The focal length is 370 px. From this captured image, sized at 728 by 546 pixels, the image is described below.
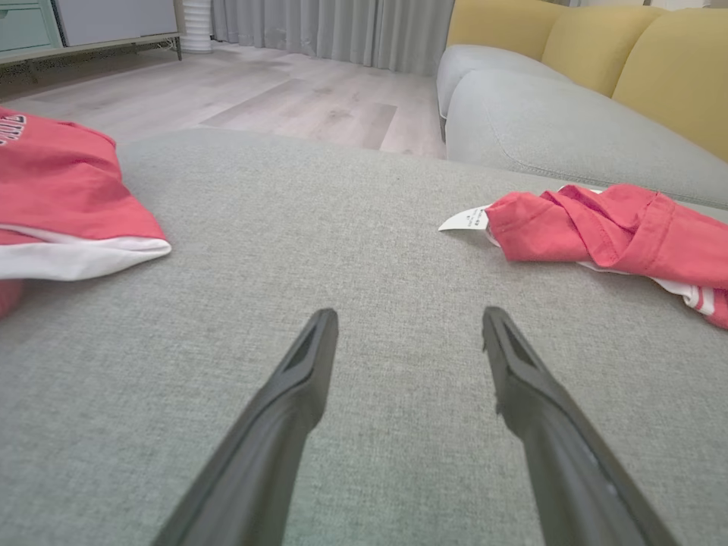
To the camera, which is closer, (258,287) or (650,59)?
(258,287)

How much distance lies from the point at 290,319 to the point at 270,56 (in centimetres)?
351.1

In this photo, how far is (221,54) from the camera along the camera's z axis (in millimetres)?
2974

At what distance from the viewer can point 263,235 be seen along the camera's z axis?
0.24m

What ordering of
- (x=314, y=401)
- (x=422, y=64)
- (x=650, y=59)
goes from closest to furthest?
1. (x=314, y=401)
2. (x=650, y=59)
3. (x=422, y=64)

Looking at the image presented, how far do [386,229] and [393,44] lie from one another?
357.6cm

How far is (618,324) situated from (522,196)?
0.09m

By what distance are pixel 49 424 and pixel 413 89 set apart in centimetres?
303.1

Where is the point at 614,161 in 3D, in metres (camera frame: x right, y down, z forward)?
(0.411, -0.186, 0.570)

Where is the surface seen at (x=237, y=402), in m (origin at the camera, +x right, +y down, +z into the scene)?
(-0.049, 0.051, 0.151)

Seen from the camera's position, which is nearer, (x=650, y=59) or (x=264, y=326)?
(x=264, y=326)

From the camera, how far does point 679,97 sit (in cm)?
96.5

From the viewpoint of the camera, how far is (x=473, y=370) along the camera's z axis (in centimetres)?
16.4

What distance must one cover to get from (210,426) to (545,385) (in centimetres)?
12.3

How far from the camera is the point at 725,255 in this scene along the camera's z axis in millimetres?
203

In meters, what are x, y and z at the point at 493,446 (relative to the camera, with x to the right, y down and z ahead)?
(0.051, 0.069, 0.138)

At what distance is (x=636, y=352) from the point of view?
174 mm

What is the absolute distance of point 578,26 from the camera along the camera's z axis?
1.81 m

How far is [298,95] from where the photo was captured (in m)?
2.15

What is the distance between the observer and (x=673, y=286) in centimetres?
20.2

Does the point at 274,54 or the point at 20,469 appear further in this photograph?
the point at 274,54

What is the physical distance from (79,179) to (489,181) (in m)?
0.31

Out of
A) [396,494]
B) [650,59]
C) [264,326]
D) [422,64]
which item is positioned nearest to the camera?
[396,494]
